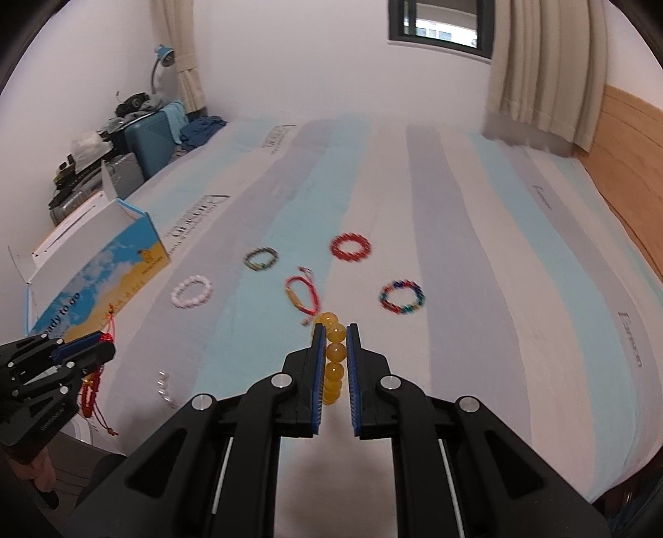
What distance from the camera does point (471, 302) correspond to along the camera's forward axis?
1.193 feet

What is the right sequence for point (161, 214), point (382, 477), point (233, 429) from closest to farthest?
point (233, 429), point (382, 477), point (161, 214)

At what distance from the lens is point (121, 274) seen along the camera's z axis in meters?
0.335

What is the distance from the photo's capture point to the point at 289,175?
71.3 centimetres

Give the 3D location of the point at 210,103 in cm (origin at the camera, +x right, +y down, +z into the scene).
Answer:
(-70.5, -91.8, 105.8)

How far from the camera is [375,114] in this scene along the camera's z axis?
3.374ft

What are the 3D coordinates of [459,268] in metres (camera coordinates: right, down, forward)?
(0.217, -0.003, 0.421)

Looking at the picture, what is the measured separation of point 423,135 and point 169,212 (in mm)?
976

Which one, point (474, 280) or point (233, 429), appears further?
point (474, 280)

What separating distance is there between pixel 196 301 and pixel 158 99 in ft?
3.876

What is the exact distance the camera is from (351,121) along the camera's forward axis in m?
1.016

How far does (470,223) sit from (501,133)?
861 mm

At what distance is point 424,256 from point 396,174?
369mm

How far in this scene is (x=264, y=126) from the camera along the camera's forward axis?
102.0cm

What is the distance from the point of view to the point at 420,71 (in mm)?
840

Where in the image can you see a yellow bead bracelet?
[334, 360]

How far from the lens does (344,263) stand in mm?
437

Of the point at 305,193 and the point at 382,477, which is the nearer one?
the point at 382,477

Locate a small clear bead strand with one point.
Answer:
(164, 389)
